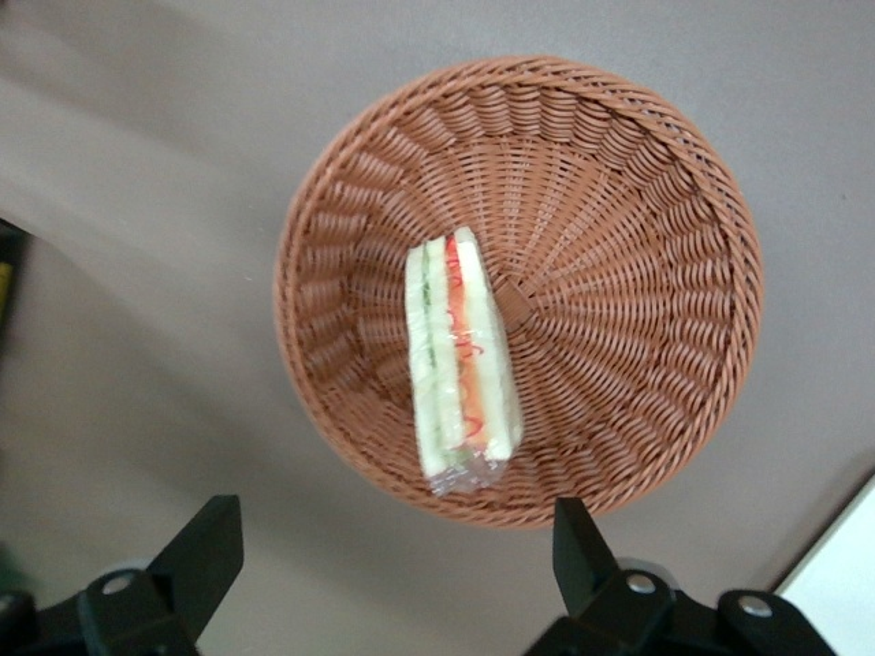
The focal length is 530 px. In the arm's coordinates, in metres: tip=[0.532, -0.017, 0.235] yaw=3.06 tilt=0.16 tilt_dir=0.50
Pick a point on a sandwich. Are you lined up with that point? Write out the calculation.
Sandwich: pixel (464, 358)
Going straight down, the gripper lands at: (449, 372)
Gap right in the picture: about 0.008 m
Gap up in the picture: about 0.006 m
Picture right, in the arm's axes = (cos(yaw), sin(yaw)) = (cos(3.06), sin(3.06)) = (-0.997, 0.082)
Picture up, in the arm's axes = (-sin(yaw), cos(yaw)) = (-0.082, -0.997)
Move = gap right * picture right + gap up * picture up = 0.008 * (-0.997, 0.082) + 0.006 * (-0.082, -0.997) = (-0.008, -0.005) m
New position = tip + move = (0.532, -0.017) + (-0.008, -0.005) = (0.524, -0.022) m
Length of the move = sqrt((-0.008)^2 + (-0.005)^2) = 0.009 m
Lined up (within 0.02 m)? 0.009 < 0.02, so yes
